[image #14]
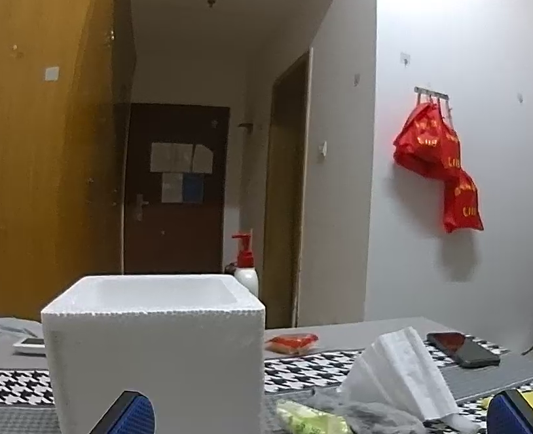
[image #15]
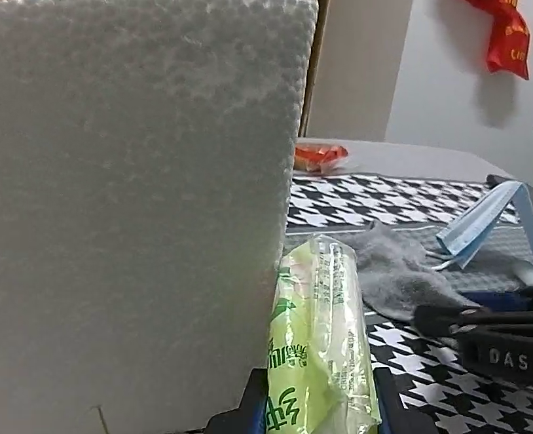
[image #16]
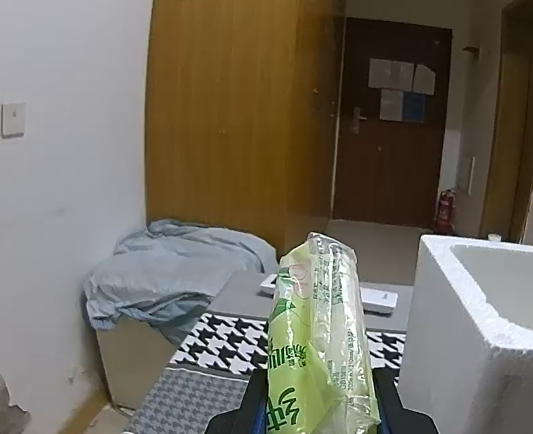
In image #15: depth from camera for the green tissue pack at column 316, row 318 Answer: 0.110 metres
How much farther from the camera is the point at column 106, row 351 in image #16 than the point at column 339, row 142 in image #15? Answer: 0.628 metres
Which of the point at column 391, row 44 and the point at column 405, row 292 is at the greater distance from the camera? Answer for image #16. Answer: the point at column 391, row 44
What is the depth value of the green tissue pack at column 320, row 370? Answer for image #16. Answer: 0.097 metres
